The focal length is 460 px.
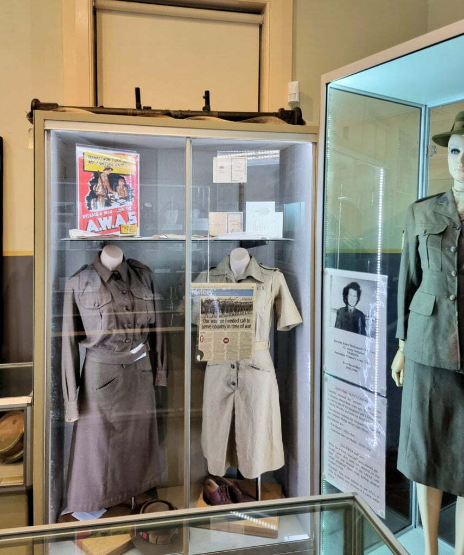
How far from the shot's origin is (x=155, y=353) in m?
2.31

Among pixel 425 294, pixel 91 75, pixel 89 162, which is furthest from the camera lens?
pixel 91 75

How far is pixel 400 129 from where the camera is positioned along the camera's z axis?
191 cm

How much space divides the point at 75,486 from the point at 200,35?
2490mm

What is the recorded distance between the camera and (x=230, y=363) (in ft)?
7.45

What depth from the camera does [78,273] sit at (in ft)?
7.11

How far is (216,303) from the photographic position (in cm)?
224

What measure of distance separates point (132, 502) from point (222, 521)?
1.50 meters

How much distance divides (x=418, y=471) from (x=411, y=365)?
1.27ft

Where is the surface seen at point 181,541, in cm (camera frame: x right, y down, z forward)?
(-11, 56, 98)

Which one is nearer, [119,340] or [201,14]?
[119,340]

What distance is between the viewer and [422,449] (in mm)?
1672

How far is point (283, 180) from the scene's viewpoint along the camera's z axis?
7.57 ft

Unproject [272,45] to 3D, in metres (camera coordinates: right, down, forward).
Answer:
(0.23, -1.34, 2.67)

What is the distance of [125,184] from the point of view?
2164mm

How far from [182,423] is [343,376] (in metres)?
0.88

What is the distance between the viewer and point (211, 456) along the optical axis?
2.29 m

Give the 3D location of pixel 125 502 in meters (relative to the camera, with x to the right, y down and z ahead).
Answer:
(-0.54, 1.14, 2.34)

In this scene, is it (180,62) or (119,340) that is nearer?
(119,340)

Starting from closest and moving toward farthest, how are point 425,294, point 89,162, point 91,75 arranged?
point 425,294 → point 89,162 → point 91,75

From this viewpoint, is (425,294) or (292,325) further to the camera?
(292,325)

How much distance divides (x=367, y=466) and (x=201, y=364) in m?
0.89

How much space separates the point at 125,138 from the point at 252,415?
4.74 feet
